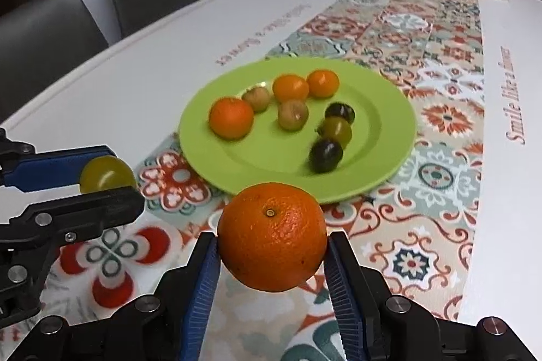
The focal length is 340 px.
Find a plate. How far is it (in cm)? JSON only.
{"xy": [392, 123], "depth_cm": 29.4}
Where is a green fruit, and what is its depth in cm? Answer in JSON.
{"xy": [105, 173], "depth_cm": 13.5}
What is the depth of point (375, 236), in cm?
22.7
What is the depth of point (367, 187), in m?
0.234
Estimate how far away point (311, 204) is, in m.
0.113
